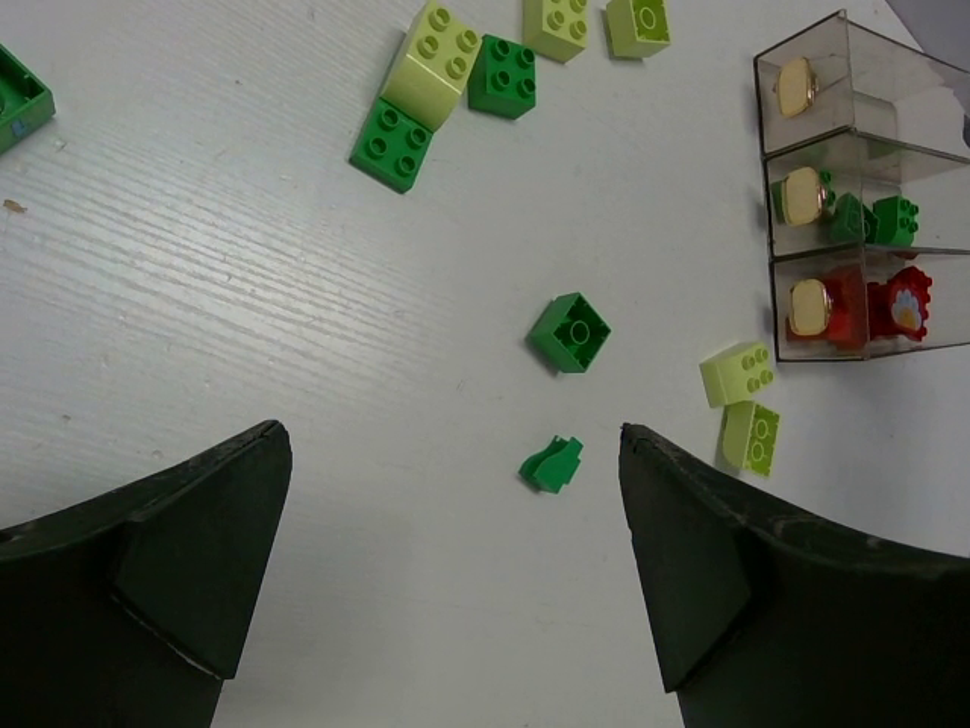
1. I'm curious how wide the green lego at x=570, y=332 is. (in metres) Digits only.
0.038
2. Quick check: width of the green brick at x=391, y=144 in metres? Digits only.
0.031
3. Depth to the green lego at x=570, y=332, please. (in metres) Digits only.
0.322
